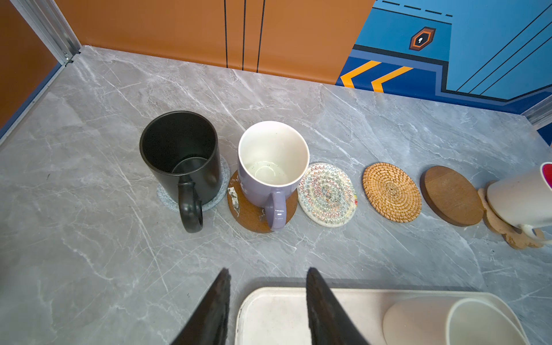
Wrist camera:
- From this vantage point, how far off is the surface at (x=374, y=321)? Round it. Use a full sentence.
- The surface at (x=374, y=321) lies at roughly 25 cm from the camera.
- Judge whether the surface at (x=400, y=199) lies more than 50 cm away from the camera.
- nope
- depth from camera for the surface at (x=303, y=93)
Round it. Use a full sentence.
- The surface at (x=303, y=93) lies at roughly 44 cm from the camera.
